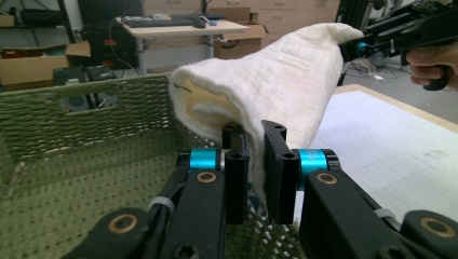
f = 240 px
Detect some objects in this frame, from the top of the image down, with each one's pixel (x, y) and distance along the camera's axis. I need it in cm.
- beige drawer cabinet: [274, 21], 286.5 cm
- beige drawer cabinet: [269, 39], 295.8 cm
- cardboard box: [238, 45], 247.0 cm
- white desk: [147, 59], 183.0 cm
- cardboard box: [35, 70], 197.8 cm
- white desk: [403, 155], 45.3 cm
- green woven basket: [61, 172], 36.2 cm

